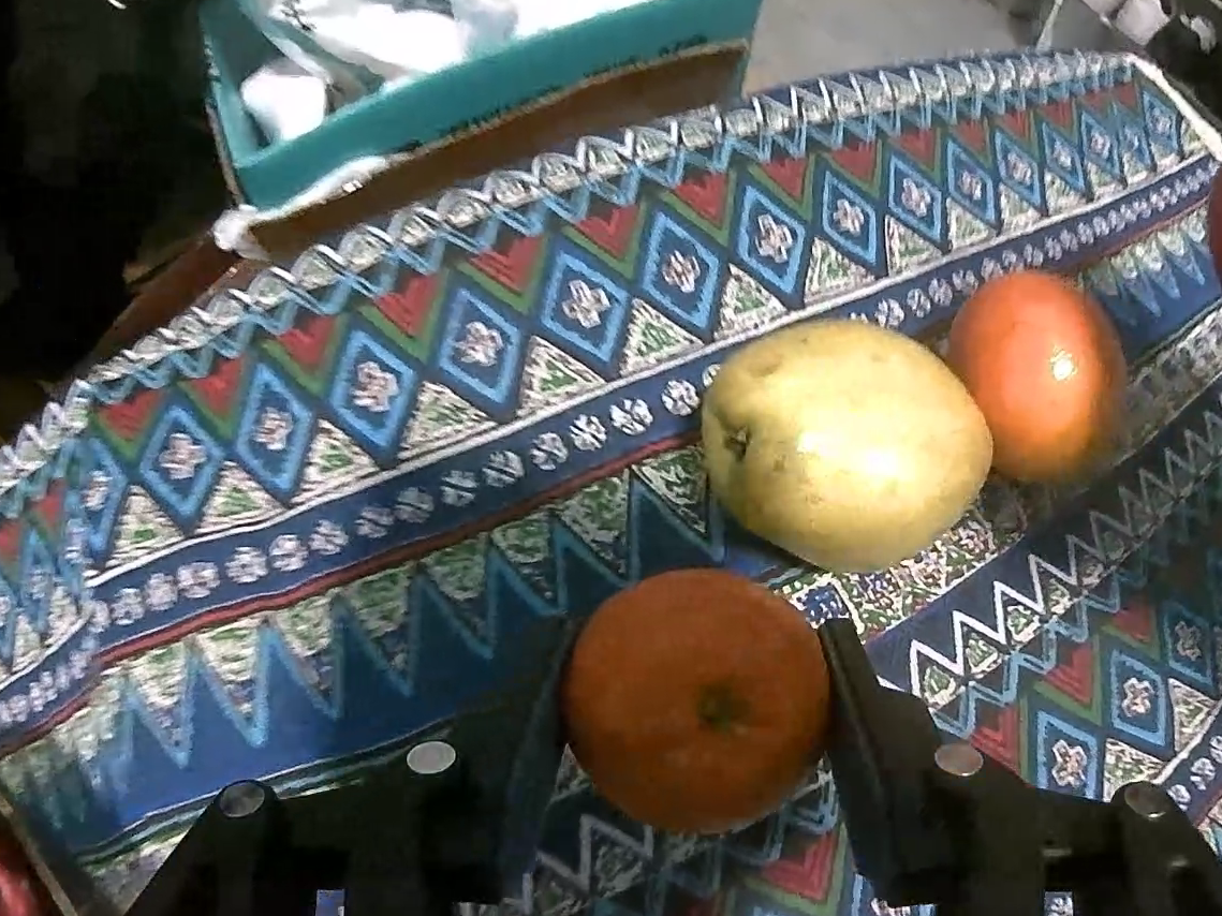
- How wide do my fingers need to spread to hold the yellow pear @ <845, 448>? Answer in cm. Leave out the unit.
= 6.9
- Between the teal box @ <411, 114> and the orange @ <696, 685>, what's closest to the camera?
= orange
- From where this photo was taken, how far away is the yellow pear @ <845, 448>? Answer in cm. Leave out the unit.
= 14.0
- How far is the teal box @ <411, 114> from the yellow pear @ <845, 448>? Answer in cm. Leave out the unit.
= 29.6
